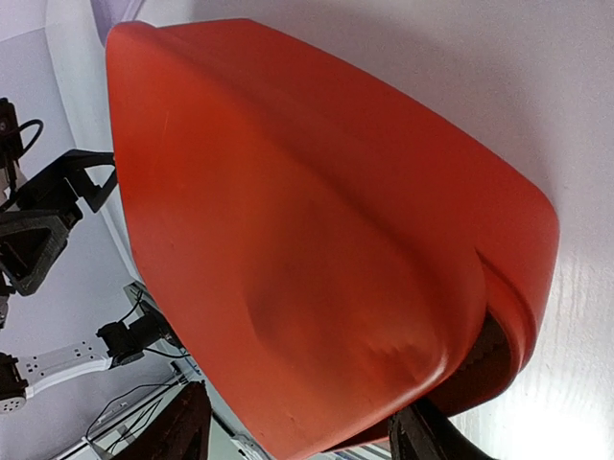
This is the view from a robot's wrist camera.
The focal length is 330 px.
Question: Depth of the spot at pixel (330,399) from the viewer?
a) 0.095 m
b) 0.044 m
Answer: a)

Question: If you stretched a string from the spot at pixel (235,114) straight to the spot at pixel (330,399), how long would it be?
a) 0.165 m
b) 0.311 m
c) 0.087 m
d) 0.587 m
Answer: c)

Question: What is the depth value of the spot at pixel (478,153)?
a) 0.173 m
b) 0.046 m
c) 0.090 m
d) 0.024 m
Answer: c)

Question: At what distance from the camera does the spot at pixel (219,124) appear?
a) 0.082 m
b) 0.161 m
Answer: a)

Question: So how far away from us is the spot at pixel (540,230) in this picture?
a) 0.075 m
b) 0.143 m
c) 0.039 m
d) 0.272 m
Answer: a)

